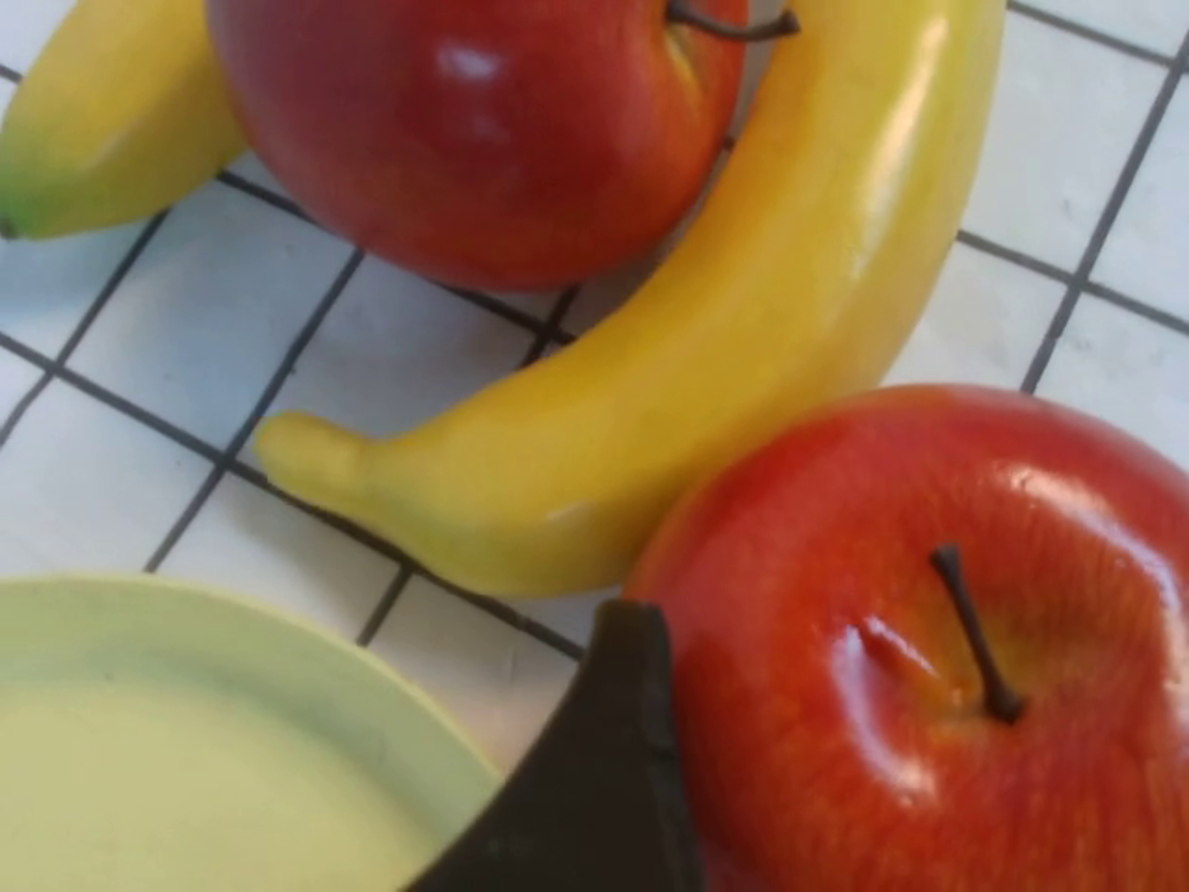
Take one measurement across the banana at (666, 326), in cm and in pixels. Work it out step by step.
Actual size ≈ 11.7 cm
Edge pixels: (393, 542), (996, 67)
Apparent size = sqrt((996 - 393)^2 + (542 - 67)^2) = 768 px
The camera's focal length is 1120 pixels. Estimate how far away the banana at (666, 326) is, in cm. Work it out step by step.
Distance = focal length * actual size / apparent size = 1120 * 11.7 / 768 = 17.1 cm
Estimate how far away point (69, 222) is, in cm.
20.0
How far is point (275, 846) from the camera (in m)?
0.179
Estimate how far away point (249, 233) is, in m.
0.211
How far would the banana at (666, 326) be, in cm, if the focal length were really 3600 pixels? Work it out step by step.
Distance = focal length * actual size / apparent size = 3600 * 11.7 / 768 = 54.8 cm
